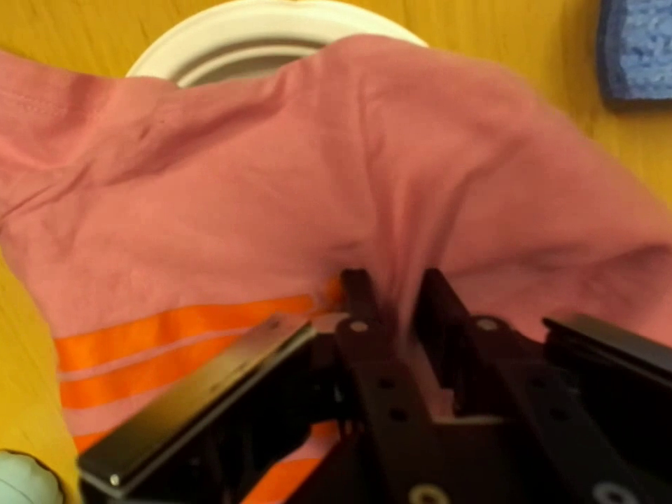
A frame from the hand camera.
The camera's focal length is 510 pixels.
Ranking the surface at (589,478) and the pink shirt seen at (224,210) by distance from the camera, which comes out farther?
The pink shirt seen at (224,210).
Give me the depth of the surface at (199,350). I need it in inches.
7.3 inches.
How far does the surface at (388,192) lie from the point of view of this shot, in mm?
169 millimetres.
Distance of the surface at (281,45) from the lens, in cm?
18.5 centimetres.
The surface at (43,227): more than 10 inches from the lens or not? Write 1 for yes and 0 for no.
0
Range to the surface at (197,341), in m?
0.186 metres.
